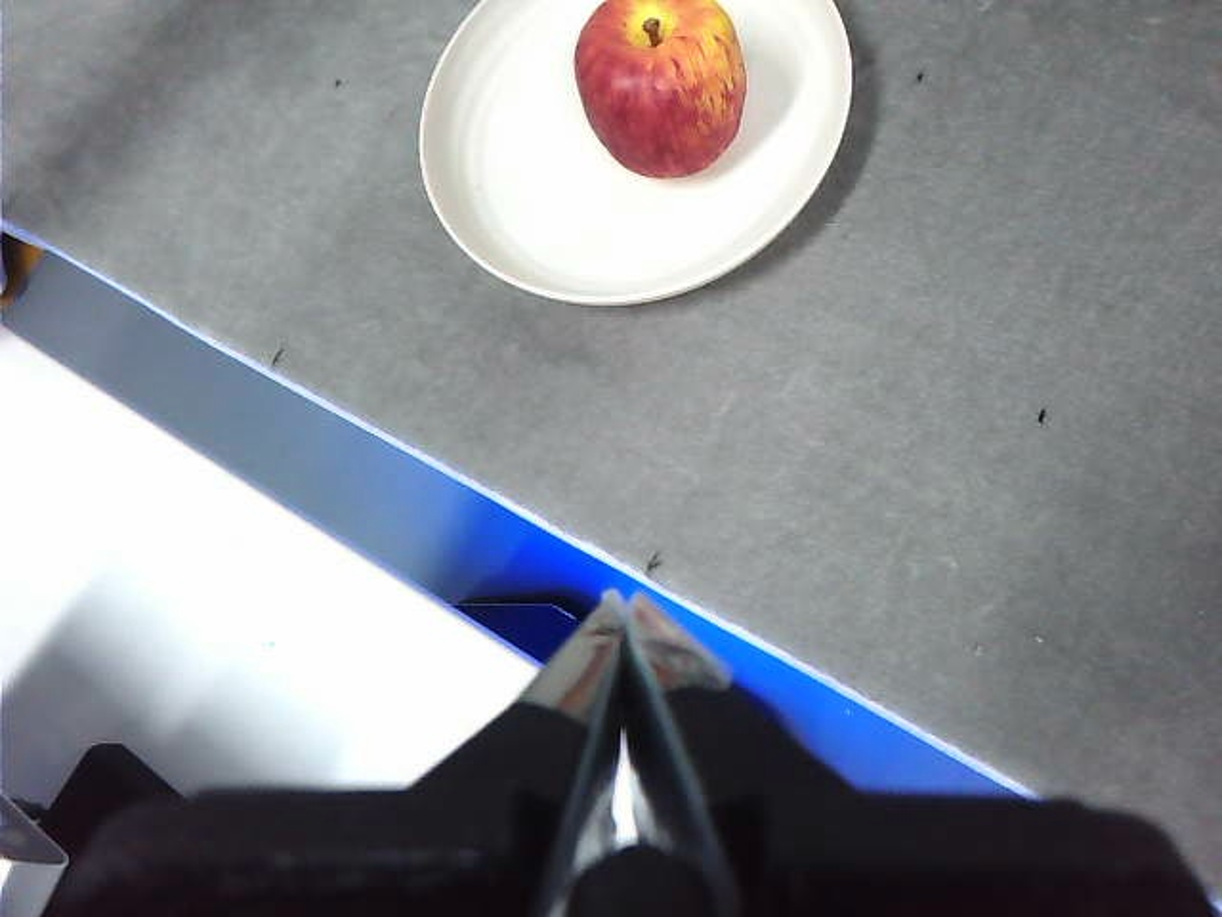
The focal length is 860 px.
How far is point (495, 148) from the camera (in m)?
0.426
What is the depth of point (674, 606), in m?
0.362
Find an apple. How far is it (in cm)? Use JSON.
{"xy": [659, 67], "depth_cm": 33.6}
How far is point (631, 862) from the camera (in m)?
0.074
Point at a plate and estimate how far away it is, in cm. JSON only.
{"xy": [527, 191], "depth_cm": 41.5}
